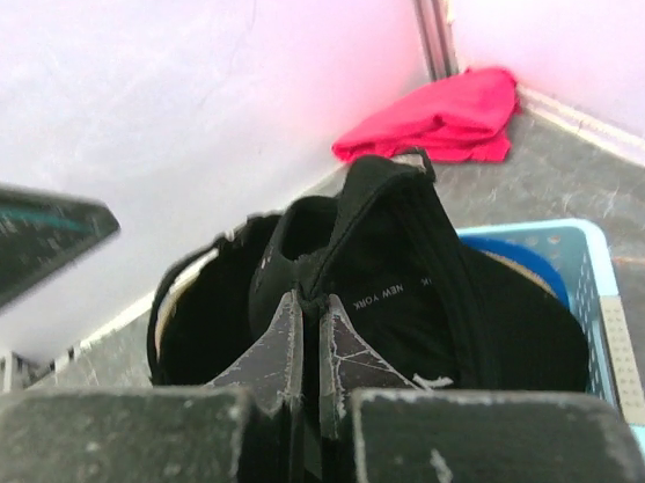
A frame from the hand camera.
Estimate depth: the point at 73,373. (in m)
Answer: 0.53 meters
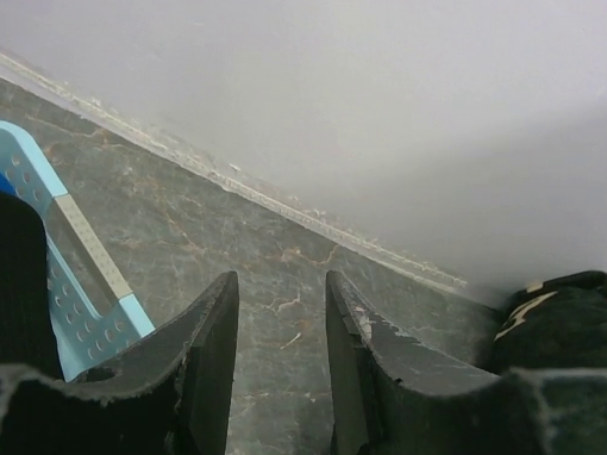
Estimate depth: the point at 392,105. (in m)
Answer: 0.46 meters
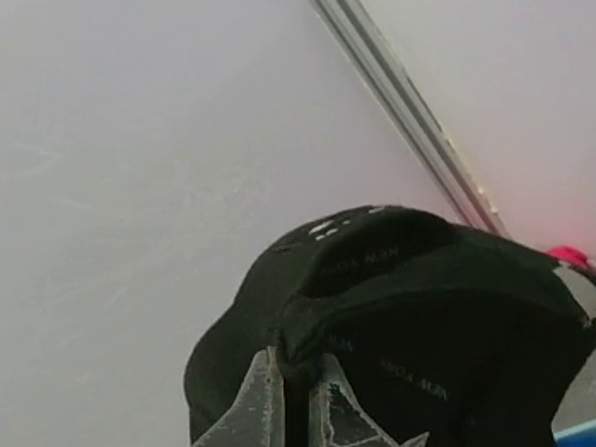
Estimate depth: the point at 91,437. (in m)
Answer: 0.67 meters
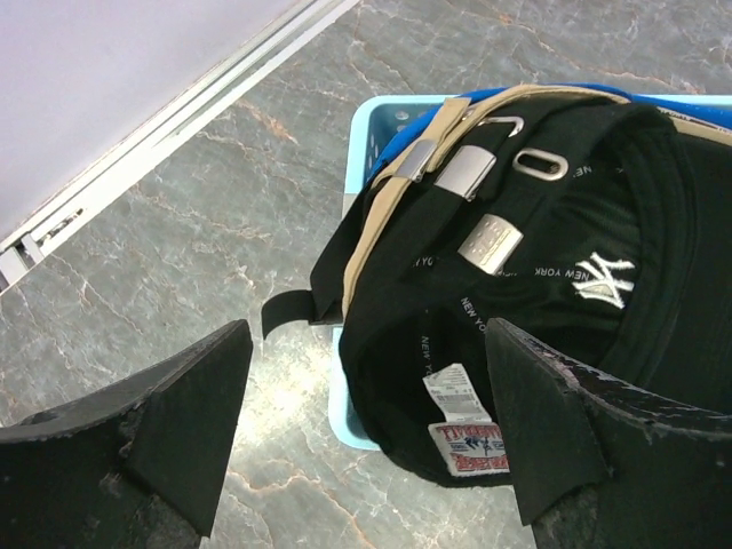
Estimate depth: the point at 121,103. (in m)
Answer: 0.40 meters
